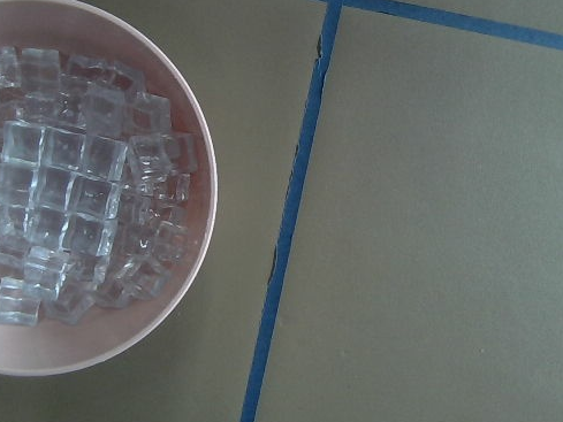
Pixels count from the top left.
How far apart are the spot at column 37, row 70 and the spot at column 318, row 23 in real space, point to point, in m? 0.187 m
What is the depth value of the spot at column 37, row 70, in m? 0.318 m
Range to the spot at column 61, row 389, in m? 0.375 m
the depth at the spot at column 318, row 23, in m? 0.368 m
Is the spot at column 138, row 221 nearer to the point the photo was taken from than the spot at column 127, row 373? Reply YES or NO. YES
